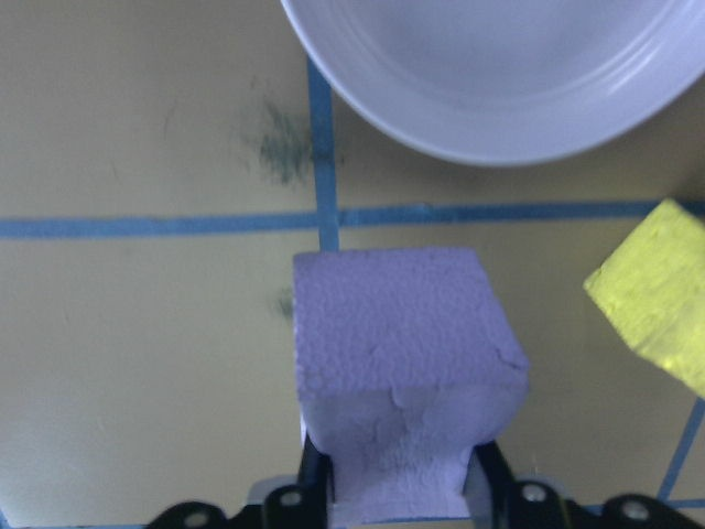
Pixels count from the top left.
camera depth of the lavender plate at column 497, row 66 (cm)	22.3
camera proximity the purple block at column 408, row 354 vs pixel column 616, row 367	purple block at column 408, row 354
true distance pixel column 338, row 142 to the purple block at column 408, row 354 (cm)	14.1
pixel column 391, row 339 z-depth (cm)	13.0
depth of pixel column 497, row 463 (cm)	12.7
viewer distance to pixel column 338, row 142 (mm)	241
